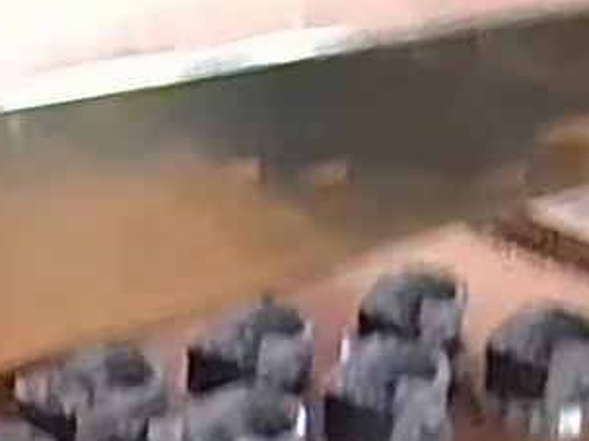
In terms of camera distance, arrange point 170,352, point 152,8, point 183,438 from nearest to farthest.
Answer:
point 183,438 → point 170,352 → point 152,8

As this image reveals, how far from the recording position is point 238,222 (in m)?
1.56

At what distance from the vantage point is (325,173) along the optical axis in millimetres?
1508

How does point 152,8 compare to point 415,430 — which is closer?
point 415,430

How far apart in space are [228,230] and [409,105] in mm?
255

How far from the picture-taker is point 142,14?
3.361 feet

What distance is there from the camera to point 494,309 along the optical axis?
101.1 centimetres

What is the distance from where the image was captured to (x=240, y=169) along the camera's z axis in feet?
5.08

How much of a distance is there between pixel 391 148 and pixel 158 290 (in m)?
0.31

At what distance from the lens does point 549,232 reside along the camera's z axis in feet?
3.49

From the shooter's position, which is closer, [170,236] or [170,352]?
[170,352]

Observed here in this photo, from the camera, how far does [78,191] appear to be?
1581mm

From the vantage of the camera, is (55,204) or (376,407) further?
(55,204)

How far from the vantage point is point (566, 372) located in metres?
0.82

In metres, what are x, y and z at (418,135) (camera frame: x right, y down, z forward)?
(0.127, -0.087, 1.467)

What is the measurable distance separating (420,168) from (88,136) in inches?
14.36

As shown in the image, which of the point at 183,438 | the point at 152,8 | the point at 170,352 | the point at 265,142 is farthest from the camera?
the point at 265,142

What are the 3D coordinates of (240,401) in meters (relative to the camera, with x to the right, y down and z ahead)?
(-0.027, 0.091, 0.737)

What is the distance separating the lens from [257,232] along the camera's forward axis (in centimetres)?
155.6

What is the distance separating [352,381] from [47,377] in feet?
0.51

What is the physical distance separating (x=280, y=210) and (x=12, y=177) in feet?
0.97

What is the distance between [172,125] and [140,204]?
96mm

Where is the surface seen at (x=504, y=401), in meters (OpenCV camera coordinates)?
(0.119, 0.102, 0.818)
